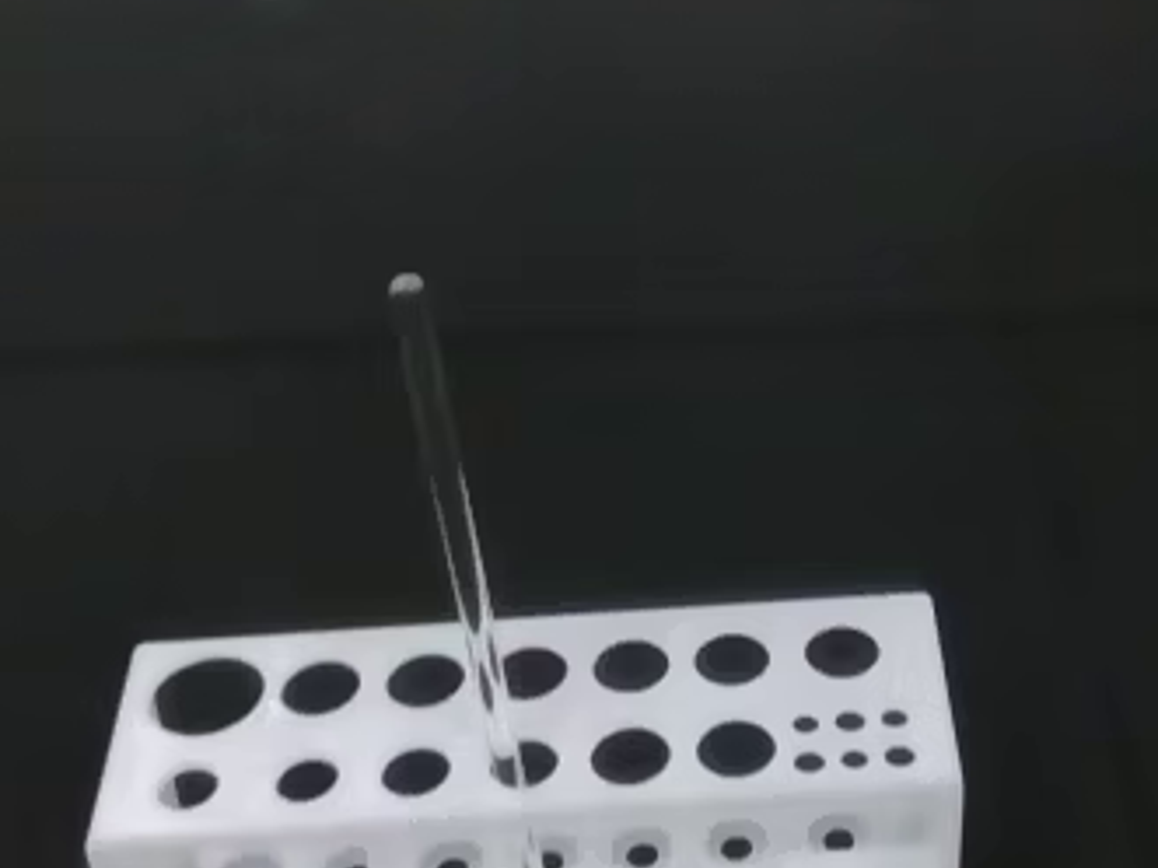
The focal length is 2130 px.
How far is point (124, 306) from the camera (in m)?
0.88
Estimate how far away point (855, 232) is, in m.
0.93
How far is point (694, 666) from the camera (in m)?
0.60
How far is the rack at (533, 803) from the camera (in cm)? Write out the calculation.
Actual size: about 22.8 cm
Opposite edges: (96, 799), (963, 799)
Size in pixels = 963 - 96 = 867 px
Distance from the camera = focal length * actual size / size in pixels = 2130 * 22.8 / 867 = 56.0 cm
